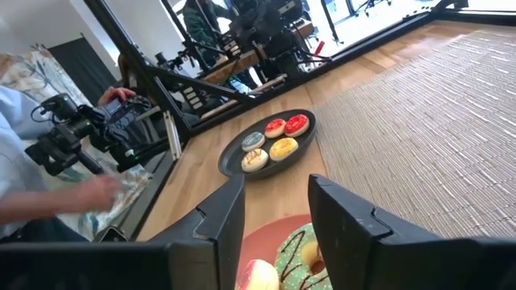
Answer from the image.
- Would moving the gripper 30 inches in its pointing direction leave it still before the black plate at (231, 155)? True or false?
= False.
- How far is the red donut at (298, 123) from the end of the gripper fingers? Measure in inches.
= 14.9
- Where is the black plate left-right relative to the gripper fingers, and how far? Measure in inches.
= left 2.4
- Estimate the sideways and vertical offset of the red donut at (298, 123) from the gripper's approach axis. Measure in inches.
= right 2.5, down 3.0
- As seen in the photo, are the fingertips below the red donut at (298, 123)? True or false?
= True.
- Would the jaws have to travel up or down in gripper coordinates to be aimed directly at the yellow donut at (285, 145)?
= down
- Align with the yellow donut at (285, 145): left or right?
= right
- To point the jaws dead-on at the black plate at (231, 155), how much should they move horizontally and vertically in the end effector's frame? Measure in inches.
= left 2.4, down 5.7
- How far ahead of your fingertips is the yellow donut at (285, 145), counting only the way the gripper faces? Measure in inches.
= 12.5
